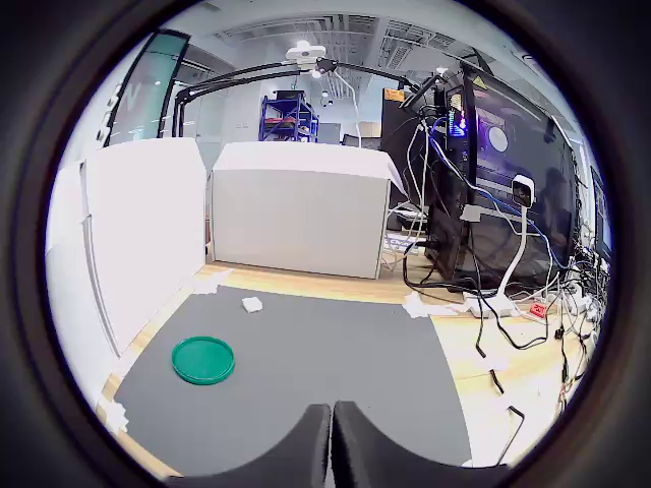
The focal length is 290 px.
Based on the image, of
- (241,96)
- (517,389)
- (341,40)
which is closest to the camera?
(517,389)

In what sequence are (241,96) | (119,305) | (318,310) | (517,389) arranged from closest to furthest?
(517,389)
(119,305)
(318,310)
(241,96)

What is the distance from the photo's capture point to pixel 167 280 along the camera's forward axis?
398mm

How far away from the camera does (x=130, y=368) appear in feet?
0.73

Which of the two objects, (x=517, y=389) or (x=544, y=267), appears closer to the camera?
(x=517, y=389)

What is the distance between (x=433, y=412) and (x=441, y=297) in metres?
0.29

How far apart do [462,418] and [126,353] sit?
41.9cm

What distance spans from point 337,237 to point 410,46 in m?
4.22

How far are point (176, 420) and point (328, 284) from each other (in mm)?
388

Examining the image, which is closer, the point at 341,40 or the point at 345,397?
the point at 345,397

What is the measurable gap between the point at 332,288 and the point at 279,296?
0.10 meters

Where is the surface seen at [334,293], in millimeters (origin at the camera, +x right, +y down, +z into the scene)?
(9, 69, 486)

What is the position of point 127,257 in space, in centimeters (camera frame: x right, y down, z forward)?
(-26.3, 0.7, 27.6)

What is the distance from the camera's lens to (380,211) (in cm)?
50.2

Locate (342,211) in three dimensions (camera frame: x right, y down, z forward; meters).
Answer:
(0.024, -0.071, 0.510)

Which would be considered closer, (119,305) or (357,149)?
(119,305)

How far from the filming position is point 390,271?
585 millimetres

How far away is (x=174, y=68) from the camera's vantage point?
1.88 m

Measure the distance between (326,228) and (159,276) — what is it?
0.31 meters

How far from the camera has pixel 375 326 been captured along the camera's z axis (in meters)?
0.40

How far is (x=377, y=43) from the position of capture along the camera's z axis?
2827mm

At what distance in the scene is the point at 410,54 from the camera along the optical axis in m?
3.30

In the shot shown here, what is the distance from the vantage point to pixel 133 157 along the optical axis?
264 mm
